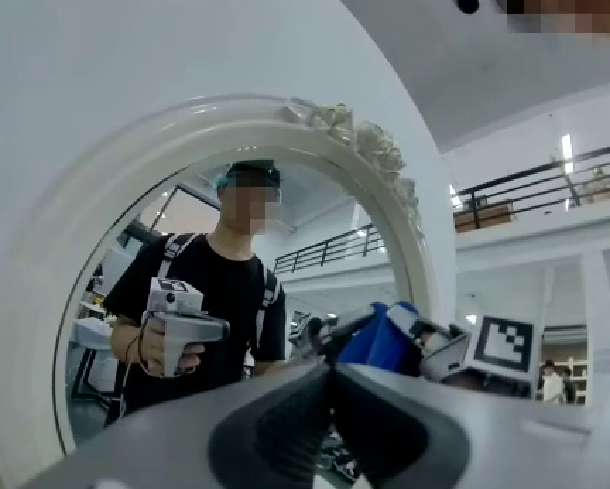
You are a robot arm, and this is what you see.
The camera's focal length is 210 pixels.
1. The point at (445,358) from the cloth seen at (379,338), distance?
103 mm
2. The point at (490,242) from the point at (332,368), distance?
2719 mm
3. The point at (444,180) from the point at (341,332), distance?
788 mm
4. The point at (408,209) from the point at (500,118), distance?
4245 mm
